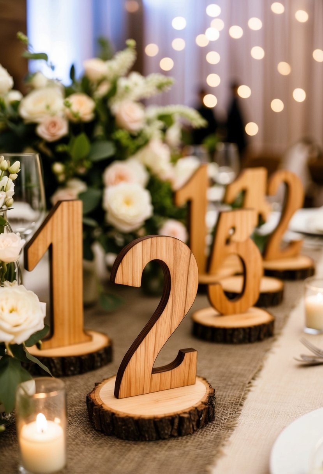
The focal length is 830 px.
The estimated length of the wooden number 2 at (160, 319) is 0.150 m.
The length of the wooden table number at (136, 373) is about 0.195 m.
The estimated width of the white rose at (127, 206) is 0.067 m.
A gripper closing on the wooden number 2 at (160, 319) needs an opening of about 0.077 m.
